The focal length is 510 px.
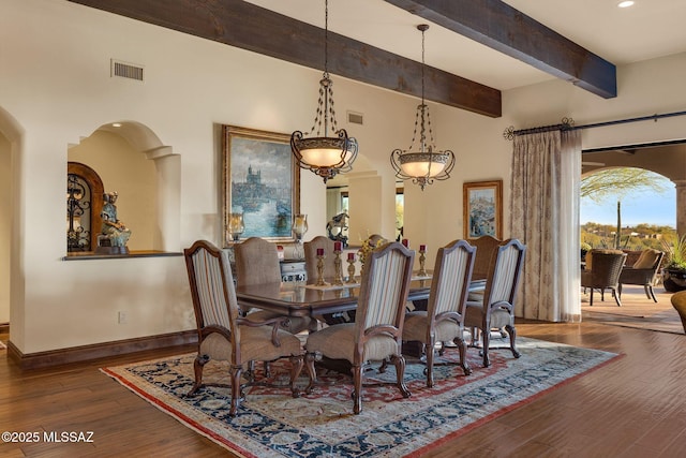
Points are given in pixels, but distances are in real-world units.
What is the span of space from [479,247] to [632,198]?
6.36m

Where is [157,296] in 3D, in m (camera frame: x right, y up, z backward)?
(-1.87, -0.68, -5.11)

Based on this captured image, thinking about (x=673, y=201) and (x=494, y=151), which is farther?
(x=673, y=201)

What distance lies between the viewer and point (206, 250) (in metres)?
3.25

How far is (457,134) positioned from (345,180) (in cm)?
489

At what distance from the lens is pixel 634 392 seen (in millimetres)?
3662

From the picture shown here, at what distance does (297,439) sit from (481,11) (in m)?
3.44

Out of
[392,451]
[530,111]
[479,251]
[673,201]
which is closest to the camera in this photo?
[392,451]

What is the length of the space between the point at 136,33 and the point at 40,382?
3.26 metres

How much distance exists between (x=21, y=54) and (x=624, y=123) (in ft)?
20.7

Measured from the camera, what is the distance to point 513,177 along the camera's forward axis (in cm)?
693

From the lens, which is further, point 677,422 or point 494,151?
point 494,151

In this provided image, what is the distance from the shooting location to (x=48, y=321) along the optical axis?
4.45 metres

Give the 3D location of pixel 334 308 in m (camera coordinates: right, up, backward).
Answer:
(-0.05, -0.53, -3.41)

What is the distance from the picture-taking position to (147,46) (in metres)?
5.04

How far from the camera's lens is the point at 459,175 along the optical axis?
25.5 ft

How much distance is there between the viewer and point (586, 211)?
36.4 feet

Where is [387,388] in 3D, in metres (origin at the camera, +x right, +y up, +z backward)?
(0.32, -1.15, -3.68)

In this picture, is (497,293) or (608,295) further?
(608,295)

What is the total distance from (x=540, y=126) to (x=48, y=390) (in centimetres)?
627

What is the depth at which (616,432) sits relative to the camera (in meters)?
2.93

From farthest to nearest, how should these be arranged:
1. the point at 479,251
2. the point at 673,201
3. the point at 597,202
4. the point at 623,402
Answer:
the point at 597,202
the point at 673,201
the point at 479,251
the point at 623,402

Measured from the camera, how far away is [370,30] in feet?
16.4
